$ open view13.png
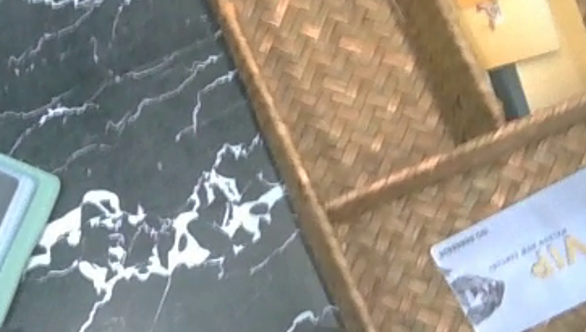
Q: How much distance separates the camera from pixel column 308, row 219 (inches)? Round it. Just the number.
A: 12
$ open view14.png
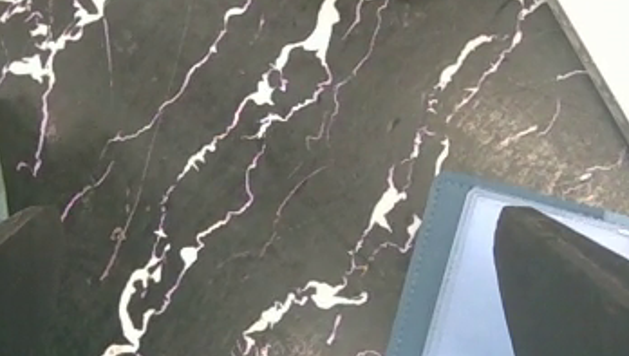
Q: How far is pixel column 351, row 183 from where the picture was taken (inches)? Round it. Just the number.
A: 12
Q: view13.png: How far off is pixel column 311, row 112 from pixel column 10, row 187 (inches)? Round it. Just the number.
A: 6
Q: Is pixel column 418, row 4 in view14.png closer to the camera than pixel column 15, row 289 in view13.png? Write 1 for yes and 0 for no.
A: 1
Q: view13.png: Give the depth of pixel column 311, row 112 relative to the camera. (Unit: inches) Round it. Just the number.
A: 15
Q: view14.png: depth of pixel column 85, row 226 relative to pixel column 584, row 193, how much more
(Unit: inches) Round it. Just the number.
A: 2
